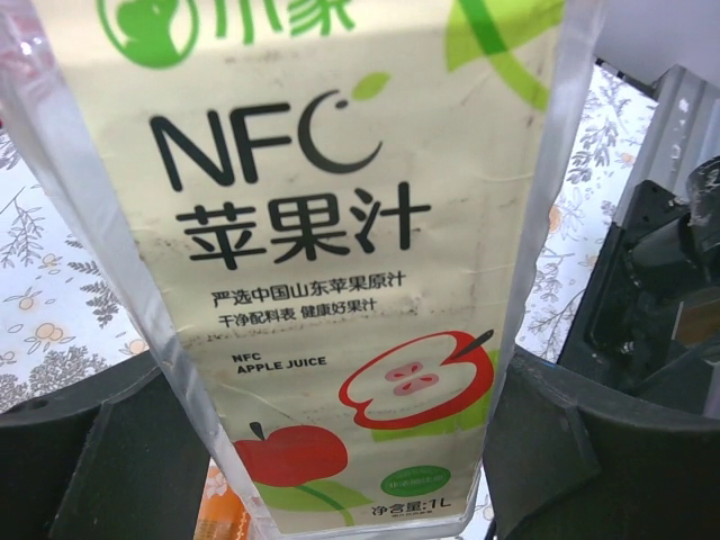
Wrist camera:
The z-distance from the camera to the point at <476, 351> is 7.9 cm.
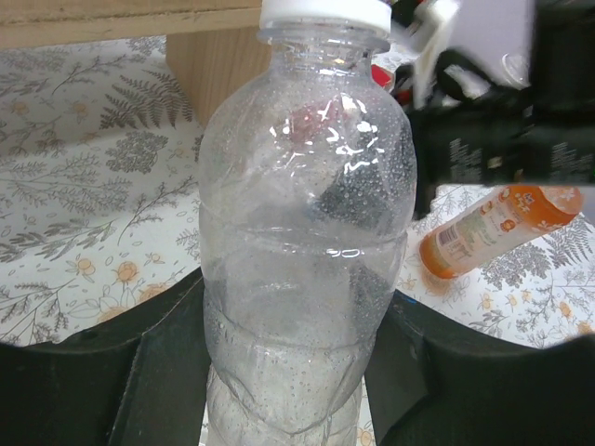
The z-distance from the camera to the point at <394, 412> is 8.6 cm.
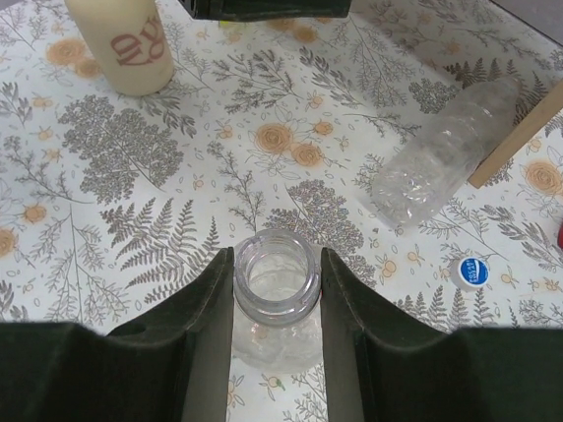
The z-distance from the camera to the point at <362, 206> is 38.4 cm.
